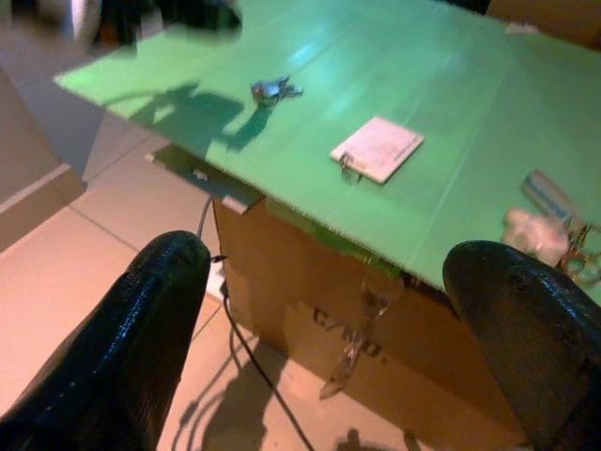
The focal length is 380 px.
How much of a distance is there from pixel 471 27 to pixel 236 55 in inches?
12.98

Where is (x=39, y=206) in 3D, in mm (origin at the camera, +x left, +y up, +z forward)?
(634, 35, 906)

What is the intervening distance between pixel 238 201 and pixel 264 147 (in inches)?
2.15

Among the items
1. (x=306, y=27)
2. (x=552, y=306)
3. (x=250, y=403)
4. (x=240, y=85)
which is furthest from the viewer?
(x=250, y=403)

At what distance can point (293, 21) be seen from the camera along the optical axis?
46.8cm

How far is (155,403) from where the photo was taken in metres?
0.070

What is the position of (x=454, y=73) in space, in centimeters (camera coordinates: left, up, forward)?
(-16.7, 16.2, 41.3)

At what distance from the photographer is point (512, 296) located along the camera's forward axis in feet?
0.248

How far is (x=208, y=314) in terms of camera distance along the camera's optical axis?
79.4 cm

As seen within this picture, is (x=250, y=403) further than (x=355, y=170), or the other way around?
(x=250, y=403)

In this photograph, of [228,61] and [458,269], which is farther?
[228,61]

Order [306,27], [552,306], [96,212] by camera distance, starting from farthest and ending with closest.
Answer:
[96,212]
[306,27]
[552,306]

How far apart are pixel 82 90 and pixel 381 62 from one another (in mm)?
300

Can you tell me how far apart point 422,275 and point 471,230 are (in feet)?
0.192

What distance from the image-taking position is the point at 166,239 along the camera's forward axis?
90 mm

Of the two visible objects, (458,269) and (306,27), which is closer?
(458,269)

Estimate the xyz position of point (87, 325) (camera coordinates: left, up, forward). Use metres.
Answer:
(0.036, -0.018, 0.063)

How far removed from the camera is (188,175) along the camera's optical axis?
0.338m

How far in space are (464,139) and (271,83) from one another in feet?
0.604

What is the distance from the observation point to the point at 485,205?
28.0 cm

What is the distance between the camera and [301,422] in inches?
27.05

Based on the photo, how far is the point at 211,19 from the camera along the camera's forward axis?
0.244m

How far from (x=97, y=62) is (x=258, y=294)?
1.301 feet
